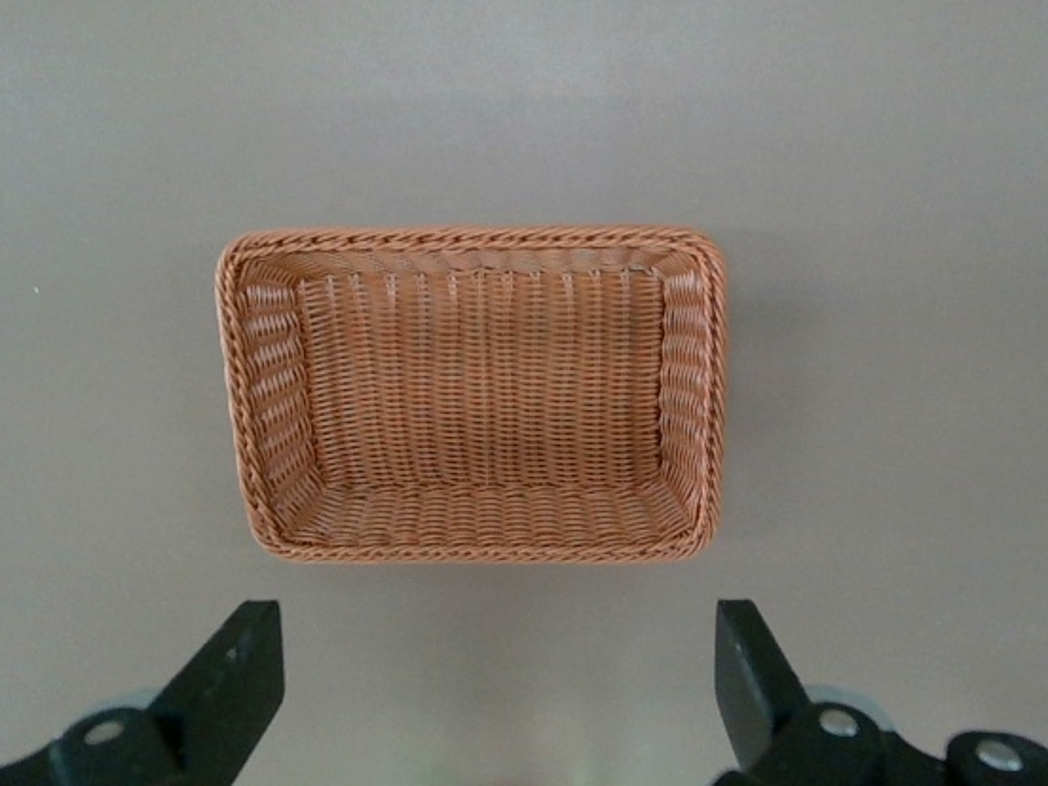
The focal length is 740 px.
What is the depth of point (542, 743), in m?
0.629
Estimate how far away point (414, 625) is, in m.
0.606
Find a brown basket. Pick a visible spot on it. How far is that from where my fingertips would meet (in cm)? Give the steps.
Where the fingertips would meet: pixel (500, 616), depth ≈ 16.4 cm
Brown basket: pixel (454, 395), depth ≈ 56.3 cm
Forward = object depth − fingertip depth = 56.3 − 16.4 = 39.9 cm
Right of the fingertips ≈ -6.0 cm
Down from the fingertips ≈ -1.9 cm
Straight-line distance = √(forward² + right² + down²) = √(39.9² + (-6.0)² + (-1.9)²) = 40.4 cm
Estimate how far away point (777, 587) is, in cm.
59.6
